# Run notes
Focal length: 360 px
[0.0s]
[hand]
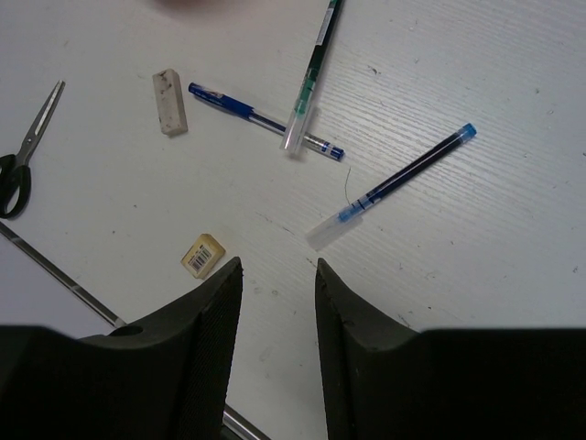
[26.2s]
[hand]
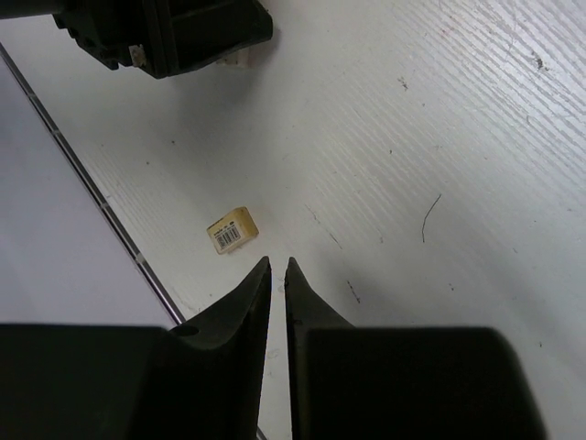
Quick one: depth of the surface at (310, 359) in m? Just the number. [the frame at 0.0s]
0.281
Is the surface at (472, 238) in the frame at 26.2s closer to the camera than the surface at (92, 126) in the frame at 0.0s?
Yes.
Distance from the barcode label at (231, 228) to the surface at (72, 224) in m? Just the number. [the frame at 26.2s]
0.214
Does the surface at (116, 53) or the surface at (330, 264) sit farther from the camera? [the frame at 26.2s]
surface at (330, 264)
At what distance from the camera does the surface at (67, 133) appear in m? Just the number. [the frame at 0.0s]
0.359
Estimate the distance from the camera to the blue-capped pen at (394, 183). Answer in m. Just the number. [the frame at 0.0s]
0.258
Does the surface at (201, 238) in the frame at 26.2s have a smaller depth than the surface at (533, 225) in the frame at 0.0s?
No.
